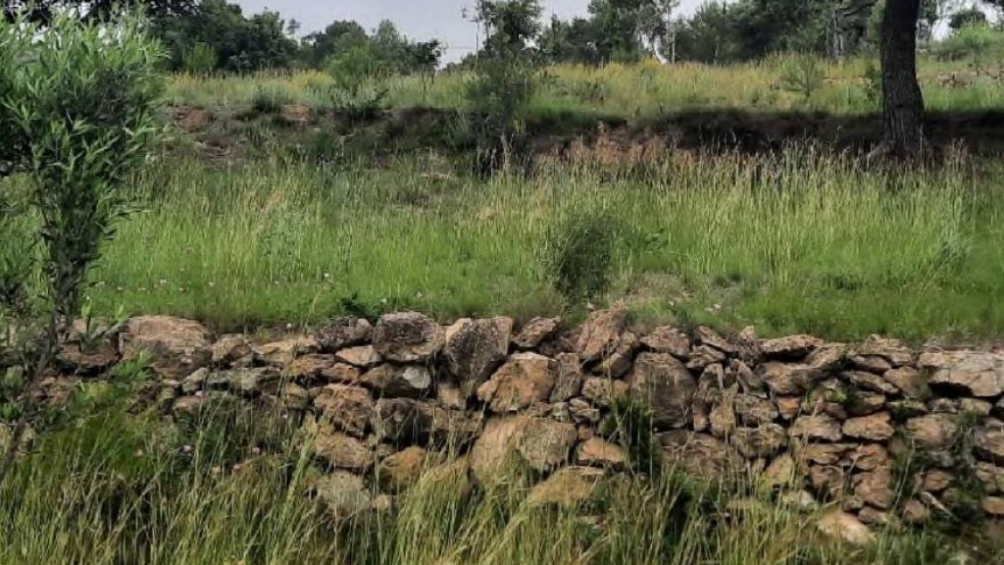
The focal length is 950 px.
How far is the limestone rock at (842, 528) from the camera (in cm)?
475.0
